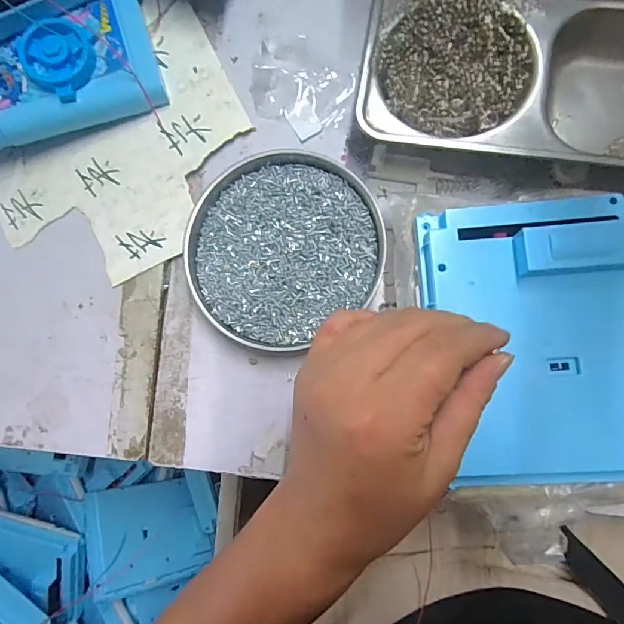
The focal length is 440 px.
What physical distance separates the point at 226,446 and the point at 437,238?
20.3 centimetres

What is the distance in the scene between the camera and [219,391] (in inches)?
12.67

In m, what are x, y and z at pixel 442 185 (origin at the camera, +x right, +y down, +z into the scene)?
(0.093, -0.090, 0.315)

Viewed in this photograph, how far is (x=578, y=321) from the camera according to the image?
0.798ft

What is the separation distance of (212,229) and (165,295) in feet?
0.20

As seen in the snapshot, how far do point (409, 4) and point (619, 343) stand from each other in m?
0.24

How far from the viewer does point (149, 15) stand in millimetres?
349

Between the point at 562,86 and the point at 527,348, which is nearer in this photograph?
the point at 527,348

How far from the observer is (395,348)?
6.98 inches

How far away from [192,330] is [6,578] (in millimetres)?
506

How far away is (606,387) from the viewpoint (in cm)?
23.6

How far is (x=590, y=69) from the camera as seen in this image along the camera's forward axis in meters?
0.31

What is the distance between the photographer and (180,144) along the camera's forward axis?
1.104 ft

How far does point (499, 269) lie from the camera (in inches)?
9.84

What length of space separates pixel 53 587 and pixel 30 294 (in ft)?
1.44

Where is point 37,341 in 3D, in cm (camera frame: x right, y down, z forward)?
(-21.0, 2.3, 33.8)

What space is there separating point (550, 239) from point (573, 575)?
255mm

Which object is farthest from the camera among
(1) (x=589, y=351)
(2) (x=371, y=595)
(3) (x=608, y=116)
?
(2) (x=371, y=595)

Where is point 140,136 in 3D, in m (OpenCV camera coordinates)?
(-0.133, -0.136, 0.341)

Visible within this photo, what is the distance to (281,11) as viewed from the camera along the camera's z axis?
0.35 m

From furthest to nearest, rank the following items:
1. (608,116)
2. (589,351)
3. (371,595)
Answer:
(371,595) > (608,116) > (589,351)

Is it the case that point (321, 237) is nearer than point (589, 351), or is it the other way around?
point (589, 351)
